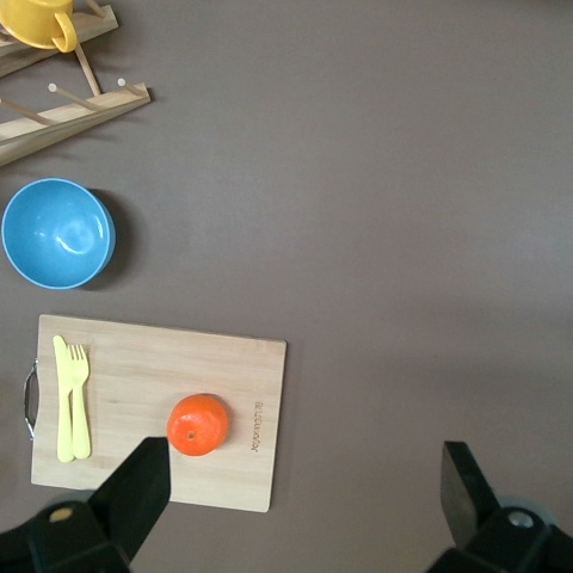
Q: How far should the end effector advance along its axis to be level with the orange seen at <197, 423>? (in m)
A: 0.392
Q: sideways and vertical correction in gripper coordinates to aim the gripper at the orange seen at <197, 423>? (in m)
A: left by 0.160, then down by 0.134
